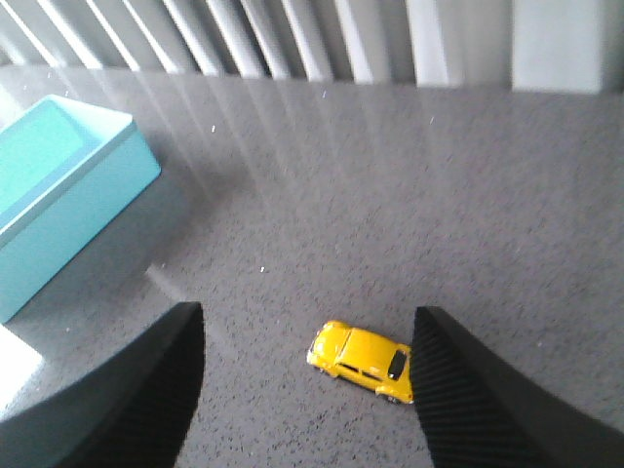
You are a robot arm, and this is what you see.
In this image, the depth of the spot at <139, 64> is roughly 977 millimeters.
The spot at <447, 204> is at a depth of 543 millimeters.
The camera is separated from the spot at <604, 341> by 402 millimeters.
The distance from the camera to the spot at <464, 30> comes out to 630 millimeters.
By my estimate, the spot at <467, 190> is 548 millimeters from the camera.
